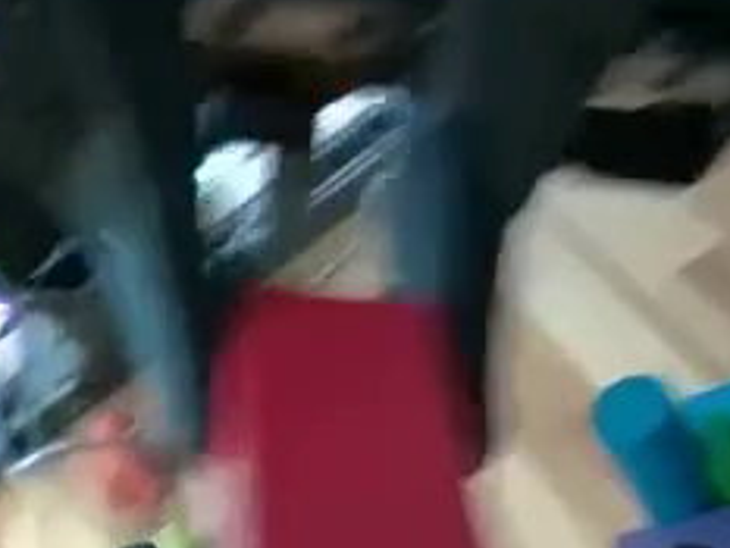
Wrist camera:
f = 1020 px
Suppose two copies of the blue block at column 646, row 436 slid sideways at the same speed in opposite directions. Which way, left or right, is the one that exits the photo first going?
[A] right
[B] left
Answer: [A] right
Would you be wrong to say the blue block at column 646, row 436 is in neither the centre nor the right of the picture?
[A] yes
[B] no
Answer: [A] yes
